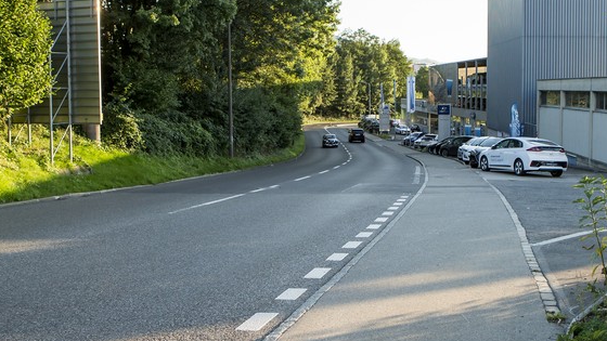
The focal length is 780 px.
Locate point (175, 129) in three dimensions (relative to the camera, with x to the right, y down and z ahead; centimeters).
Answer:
(-541, -174, 3379)

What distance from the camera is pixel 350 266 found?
9560mm

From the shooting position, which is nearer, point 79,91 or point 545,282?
point 545,282

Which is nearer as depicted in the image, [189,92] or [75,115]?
[75,115]

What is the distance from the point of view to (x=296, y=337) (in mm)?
6270

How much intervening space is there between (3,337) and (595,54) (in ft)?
178

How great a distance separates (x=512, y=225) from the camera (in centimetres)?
1379

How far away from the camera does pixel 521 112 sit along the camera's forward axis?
2123 inches

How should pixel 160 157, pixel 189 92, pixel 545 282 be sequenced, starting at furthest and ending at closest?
pixel 189 92, pixel 160 157, pixel 545 282

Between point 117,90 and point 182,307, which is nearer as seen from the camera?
point 182,307

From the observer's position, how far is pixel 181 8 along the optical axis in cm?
3077

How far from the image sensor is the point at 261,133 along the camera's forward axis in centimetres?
4522

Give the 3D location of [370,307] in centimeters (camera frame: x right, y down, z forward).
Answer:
(62, 129, 728)

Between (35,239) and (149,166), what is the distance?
660 inches

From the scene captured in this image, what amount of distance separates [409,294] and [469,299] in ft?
2.03

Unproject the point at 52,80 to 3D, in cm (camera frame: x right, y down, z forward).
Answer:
(-639, -229, 2066)

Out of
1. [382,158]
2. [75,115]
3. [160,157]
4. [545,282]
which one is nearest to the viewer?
[545,282]

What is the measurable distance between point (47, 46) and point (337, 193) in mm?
8192

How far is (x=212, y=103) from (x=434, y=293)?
109 ft

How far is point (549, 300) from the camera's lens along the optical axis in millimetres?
7550

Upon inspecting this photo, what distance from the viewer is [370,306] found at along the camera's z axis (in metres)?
7.32

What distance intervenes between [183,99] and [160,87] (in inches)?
303

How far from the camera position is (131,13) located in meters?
31.8
